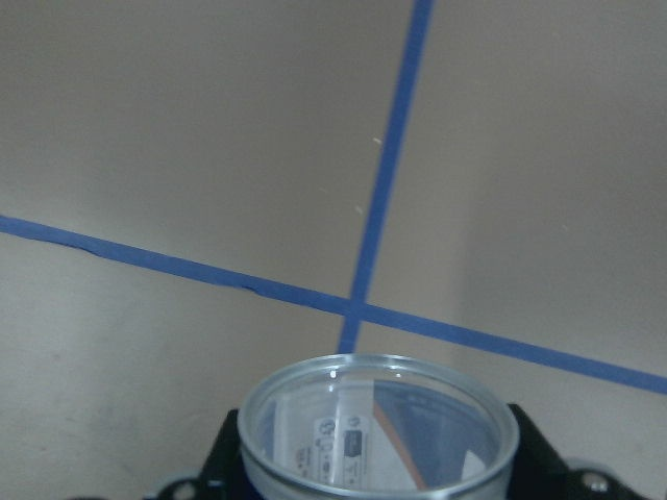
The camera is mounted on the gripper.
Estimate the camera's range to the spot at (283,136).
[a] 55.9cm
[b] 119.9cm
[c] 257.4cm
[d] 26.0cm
d
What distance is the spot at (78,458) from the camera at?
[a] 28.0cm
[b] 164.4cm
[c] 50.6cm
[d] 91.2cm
a
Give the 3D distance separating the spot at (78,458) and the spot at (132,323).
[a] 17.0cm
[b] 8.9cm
b
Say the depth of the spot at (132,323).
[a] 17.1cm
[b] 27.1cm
b
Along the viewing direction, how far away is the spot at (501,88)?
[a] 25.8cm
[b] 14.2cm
a
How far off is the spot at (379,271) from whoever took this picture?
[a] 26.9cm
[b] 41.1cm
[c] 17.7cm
a
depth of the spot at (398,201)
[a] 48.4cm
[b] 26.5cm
b
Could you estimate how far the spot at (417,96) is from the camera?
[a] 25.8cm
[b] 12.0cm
a
